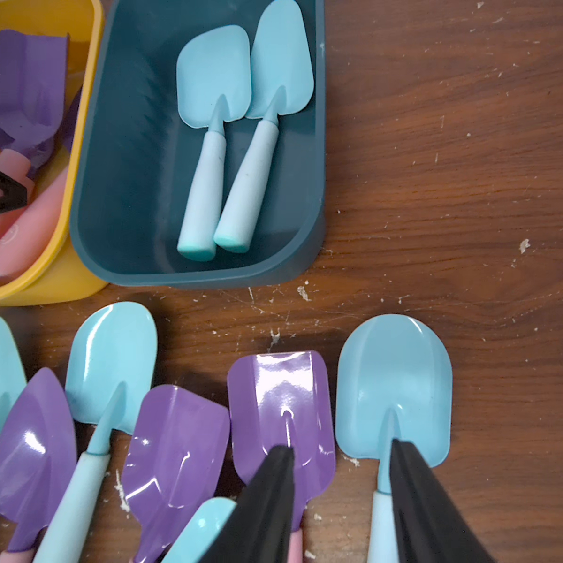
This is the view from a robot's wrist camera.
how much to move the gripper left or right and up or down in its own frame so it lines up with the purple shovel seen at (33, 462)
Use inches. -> 8.8 inches to the left / 5.0 inches down
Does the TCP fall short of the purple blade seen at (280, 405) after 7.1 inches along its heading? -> No
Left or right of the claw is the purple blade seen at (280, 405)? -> Left
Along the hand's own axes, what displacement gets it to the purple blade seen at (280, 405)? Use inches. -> 1.5 inches to the left / 3.0 inches down / 3.7 inches forward
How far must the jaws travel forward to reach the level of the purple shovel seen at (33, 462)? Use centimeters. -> Roughly 9.0 centimeters
